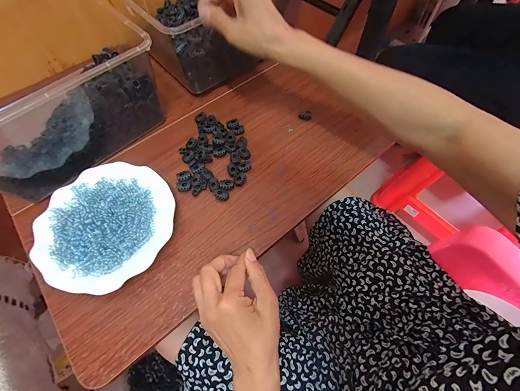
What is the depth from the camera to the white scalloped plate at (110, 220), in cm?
36.1
